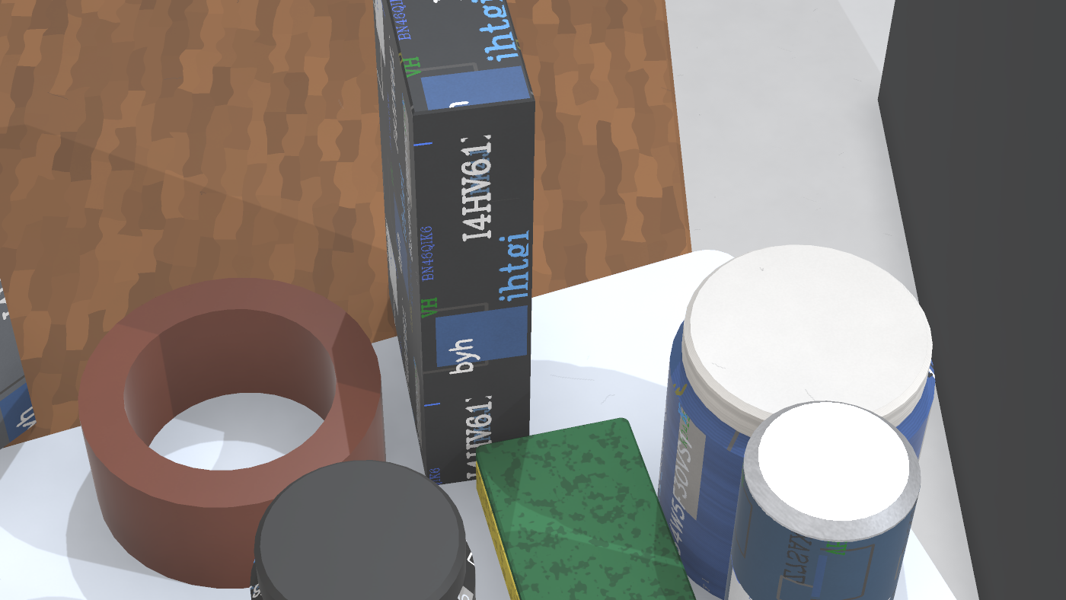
Is the box near (457, 221) nearer than 200 centimetres to the camera or not? Format: JSON Answer: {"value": true}
How far from the camera would you say point (161, 562) is, in cm? Format: JSON Answer: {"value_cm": 75.7}
Pick the farther one: point (431, 579) or point (642, 96). Format: JSON Answer: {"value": "point (642, 96)"}
What is the direct line distance between the box near (457, 221) and point (726, 487), in cm? Format: JSON Answer: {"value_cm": 12.7}
